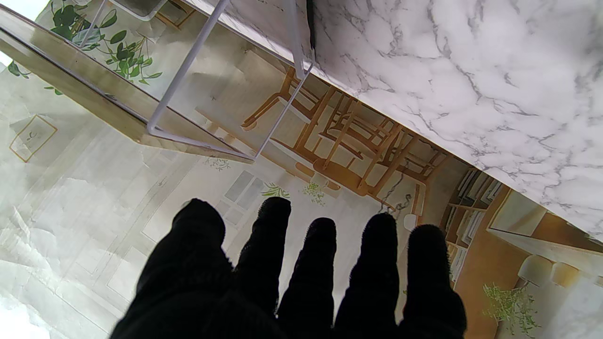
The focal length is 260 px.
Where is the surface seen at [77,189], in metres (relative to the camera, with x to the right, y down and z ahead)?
(-0.609, 0.025, 0.709)

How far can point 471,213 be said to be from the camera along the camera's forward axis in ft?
2.42

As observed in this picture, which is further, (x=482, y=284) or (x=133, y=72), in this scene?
(x=133, y=72)

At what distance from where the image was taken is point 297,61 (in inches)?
13.69

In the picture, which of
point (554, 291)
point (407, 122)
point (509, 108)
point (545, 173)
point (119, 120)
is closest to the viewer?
point (119, 120)

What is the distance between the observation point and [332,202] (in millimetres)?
715

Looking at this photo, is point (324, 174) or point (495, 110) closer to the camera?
point (495, 110)

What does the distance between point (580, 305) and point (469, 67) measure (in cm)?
84.8

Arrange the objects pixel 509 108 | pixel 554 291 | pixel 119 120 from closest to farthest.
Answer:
pixel 119 120, pixel 509 108, pixel 554 291

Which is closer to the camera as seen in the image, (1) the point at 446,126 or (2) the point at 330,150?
(1) the point at 446,126

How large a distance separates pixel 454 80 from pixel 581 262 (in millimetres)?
804

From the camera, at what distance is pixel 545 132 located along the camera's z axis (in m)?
0.23

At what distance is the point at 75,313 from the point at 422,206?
98.2cm

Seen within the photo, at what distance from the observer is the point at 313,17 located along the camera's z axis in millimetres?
282

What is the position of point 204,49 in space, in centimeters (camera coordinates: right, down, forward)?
(-27.6, -39.3, 77.3)

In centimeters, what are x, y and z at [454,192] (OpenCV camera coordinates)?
(46.7, 3.8, 75.4)

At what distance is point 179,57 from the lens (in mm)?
772

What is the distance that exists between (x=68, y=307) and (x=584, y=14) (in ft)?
3.34

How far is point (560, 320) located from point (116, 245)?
46.63 inches

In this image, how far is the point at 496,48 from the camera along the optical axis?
18.0 centimetres

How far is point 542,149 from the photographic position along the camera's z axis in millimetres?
256

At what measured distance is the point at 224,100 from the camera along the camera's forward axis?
0.78 metres

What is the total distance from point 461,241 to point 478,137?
0.52 m
